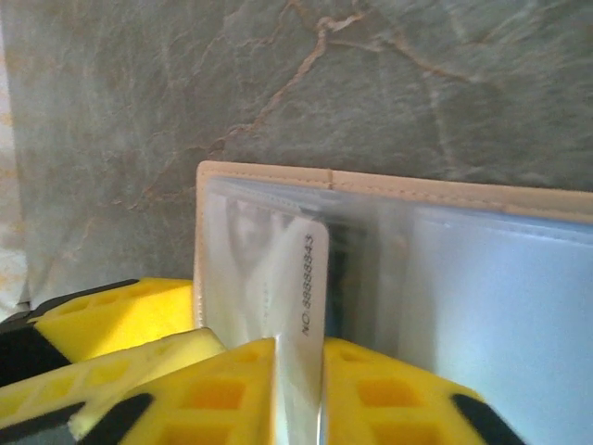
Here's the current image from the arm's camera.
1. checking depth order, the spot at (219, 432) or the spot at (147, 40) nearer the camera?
the spot at (219, 432)
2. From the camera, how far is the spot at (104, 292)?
148 mm
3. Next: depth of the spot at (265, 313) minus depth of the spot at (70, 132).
-150 mm
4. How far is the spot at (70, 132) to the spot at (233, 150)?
193 mm
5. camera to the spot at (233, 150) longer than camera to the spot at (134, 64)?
no
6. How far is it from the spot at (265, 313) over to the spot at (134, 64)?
143 mm
